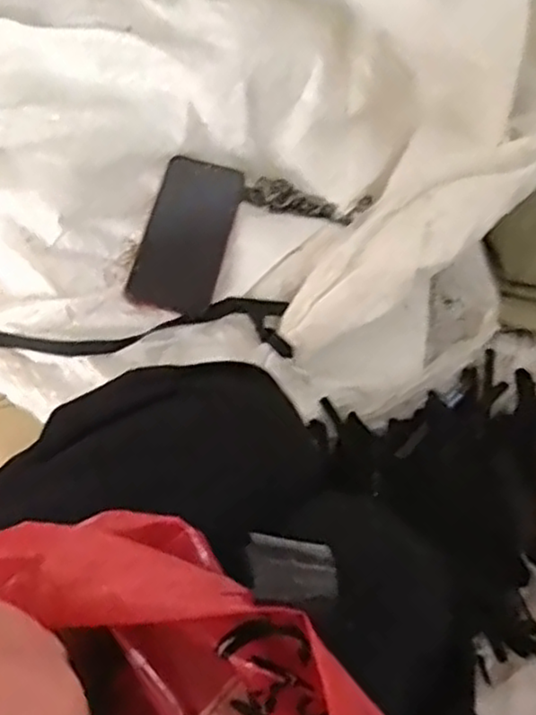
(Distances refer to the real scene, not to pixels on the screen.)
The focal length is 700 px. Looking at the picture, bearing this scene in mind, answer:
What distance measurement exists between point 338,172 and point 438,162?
5.21 inches

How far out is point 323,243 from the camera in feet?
2.122

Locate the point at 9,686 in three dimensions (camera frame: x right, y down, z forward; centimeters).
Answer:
(-7.4, 9.3, 19.8)

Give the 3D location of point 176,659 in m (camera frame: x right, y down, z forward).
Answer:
(-0.036, 0.117, 0.278)

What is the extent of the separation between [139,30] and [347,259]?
0.299 meters

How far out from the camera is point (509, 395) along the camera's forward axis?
66.4 cm

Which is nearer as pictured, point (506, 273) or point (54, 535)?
point (54, 535)

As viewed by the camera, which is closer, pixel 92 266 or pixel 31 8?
pixel 92 266

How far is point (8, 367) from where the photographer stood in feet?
1.962

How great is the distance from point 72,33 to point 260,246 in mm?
276

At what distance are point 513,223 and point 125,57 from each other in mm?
395

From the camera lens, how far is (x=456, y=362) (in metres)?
0.668

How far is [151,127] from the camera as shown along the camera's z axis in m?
0.656

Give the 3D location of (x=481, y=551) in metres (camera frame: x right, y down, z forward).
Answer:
(0.177, 0.161, 0.618)

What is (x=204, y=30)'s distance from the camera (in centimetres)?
64.5

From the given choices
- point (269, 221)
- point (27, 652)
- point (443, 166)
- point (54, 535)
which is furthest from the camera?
point (269, 221)

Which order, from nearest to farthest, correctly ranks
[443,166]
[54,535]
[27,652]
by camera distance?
[27,652]
[54,535]
[443,166]

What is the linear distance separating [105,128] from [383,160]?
27.4 cm

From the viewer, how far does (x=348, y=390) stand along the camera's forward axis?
25.35 inches

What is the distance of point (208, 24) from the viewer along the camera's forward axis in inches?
25.37

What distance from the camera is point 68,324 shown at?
59.9 centimetres

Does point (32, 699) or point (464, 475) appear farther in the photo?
point (464, 475)

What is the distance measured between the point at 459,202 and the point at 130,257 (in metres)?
0.287
